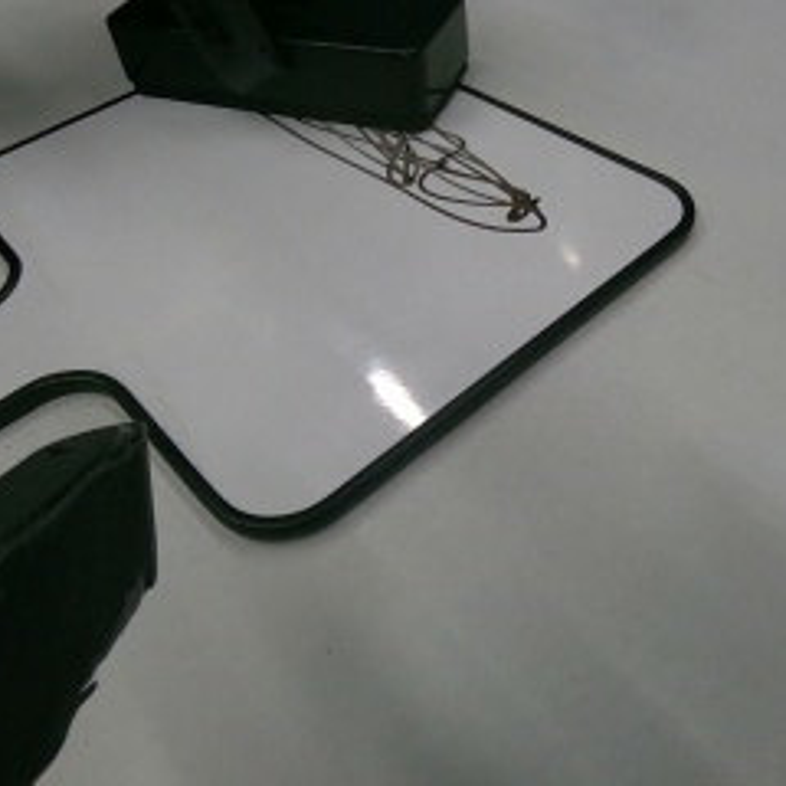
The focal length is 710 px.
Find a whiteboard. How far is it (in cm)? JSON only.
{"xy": [266, 309], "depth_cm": 19.6}
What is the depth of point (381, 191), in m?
0.225
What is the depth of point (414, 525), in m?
0.155
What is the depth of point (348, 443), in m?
0.166
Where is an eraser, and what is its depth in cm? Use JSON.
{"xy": [302, 54], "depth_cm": 23.8}
